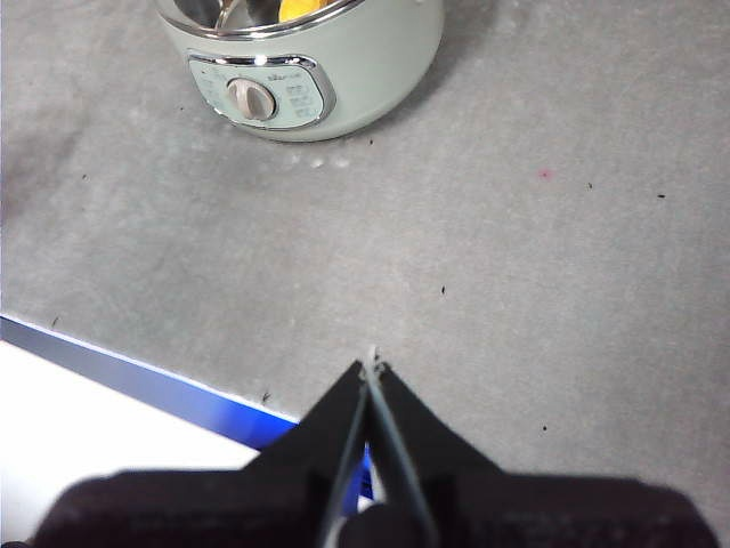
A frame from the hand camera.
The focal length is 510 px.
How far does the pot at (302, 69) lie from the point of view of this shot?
roughly 0.390 m
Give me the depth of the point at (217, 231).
roughly 0.467 m
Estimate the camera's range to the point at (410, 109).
roughly 0.485 m
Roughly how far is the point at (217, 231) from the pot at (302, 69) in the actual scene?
roughly 0.165 m
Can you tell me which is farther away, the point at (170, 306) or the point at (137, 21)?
the point at (137, 21)
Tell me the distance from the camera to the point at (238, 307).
roughly 0.431 m
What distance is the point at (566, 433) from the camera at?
roughly 0.348 m
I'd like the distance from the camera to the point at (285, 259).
roughly 0.443 m
